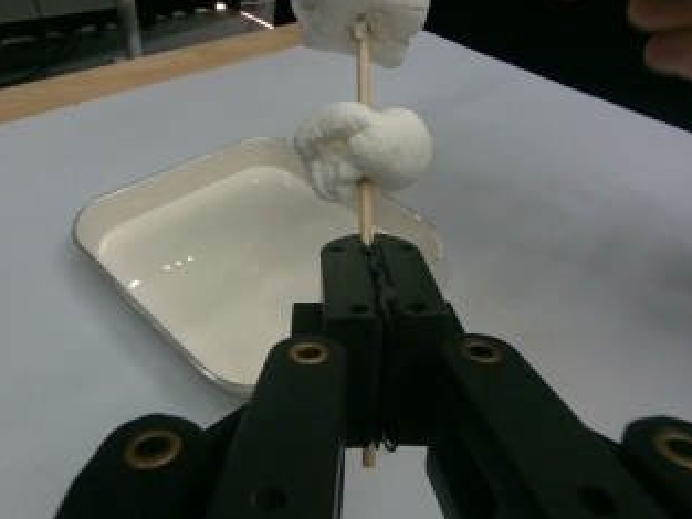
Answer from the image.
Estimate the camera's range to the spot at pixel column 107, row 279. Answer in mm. It's roughly 211 millimetres from the lens.
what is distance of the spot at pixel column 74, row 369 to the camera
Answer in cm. Its depth is about 19.5 centimetres.
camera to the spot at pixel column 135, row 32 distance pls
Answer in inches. The spot at pixel column 135, row 32 sits about 61.0 inches away.
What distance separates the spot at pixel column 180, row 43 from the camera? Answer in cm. Roughly 191.7 centimetres from the viewpoint.
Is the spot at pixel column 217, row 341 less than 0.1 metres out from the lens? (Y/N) N
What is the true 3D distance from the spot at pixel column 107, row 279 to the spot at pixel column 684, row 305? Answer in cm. Estimated: 30.8 centimetres.
